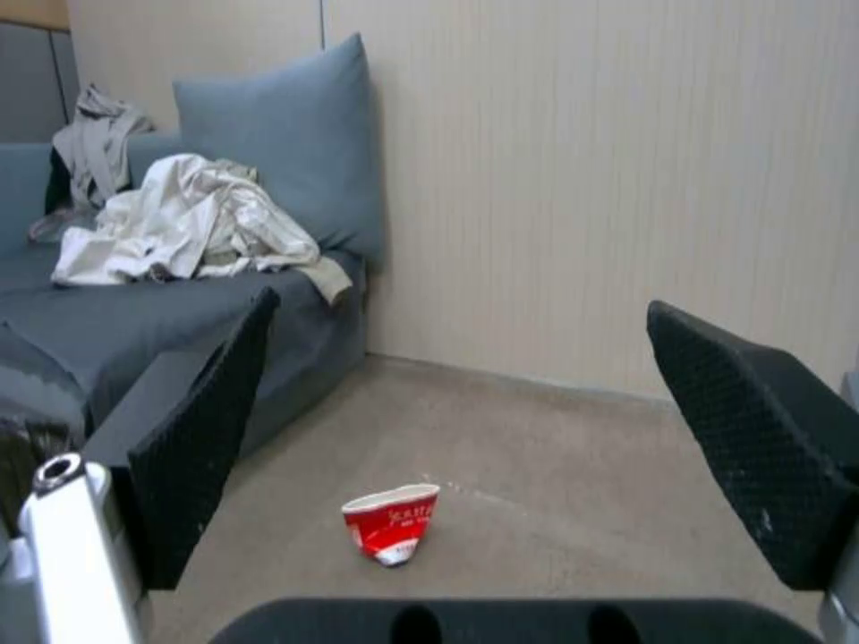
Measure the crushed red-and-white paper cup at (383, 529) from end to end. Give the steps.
Physical size: about 13.0 cm
Endpoints: (352, 537), (430, 517)
Apparent size = sqrt((430 - 352)^2 + (537 - 517)^2) = 81 px
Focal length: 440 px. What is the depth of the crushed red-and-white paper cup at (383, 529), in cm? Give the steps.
Distance = focal length * physical size / apparent size = 440 * 13.0 / 81 = 70.6 cm
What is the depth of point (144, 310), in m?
0.81
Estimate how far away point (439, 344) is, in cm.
127.0
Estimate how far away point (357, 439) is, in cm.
100.1
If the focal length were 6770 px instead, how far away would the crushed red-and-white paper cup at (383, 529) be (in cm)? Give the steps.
Distance = focal length * physical size / apparent size = 6770 * 13.0 / 81 = 1086.5 cm
